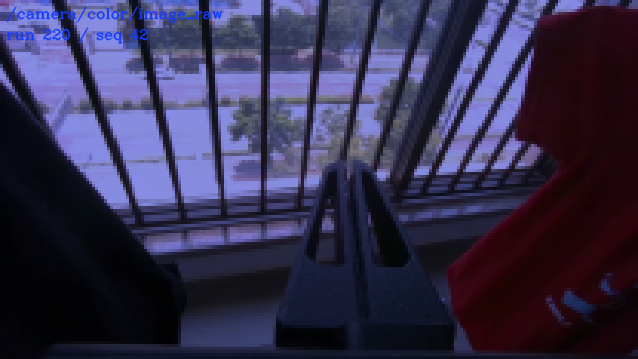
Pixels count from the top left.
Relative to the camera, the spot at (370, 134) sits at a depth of 43.0 inches.
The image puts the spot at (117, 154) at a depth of 35.9 inches.
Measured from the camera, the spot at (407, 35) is 36.3 inches away.
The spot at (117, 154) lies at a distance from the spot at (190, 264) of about 16.5 inches.
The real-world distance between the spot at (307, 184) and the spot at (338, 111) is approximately 11.3 inches.
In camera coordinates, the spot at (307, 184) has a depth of 45.7 inches.
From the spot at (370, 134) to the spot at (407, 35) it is 12.5 inches.
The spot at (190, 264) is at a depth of 42.9 inches.
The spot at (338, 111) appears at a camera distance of 40.0 inches.
